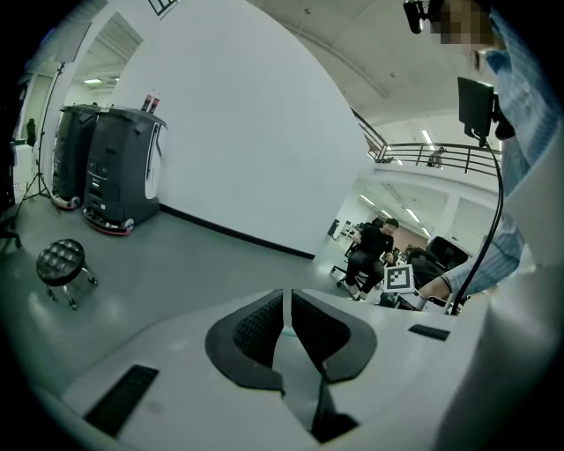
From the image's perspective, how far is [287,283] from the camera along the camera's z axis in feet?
4.554

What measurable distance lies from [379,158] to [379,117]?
4.727 ft

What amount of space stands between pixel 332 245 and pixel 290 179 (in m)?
2.867

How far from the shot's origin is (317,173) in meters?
1.669

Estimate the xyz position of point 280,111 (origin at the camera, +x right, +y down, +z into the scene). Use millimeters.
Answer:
(-29, -1308, 1249)

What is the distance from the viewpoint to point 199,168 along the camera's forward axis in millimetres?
1316

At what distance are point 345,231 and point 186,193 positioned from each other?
227.81 inches

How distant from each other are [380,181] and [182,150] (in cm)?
477.1

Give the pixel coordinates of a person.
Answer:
(374, 247)

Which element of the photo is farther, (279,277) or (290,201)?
(290,201)

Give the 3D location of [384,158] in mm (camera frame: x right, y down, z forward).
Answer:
(3382, -2231, 3547)

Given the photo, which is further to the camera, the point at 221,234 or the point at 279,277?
the point at 221,234

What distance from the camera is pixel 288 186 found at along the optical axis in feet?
5.434

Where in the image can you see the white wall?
[247,132]

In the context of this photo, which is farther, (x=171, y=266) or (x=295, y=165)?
(x=295, y=165)

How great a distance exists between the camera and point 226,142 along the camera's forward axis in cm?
126.9

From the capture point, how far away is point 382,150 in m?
3.500

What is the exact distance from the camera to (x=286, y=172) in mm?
1577

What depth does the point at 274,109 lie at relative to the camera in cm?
122.7
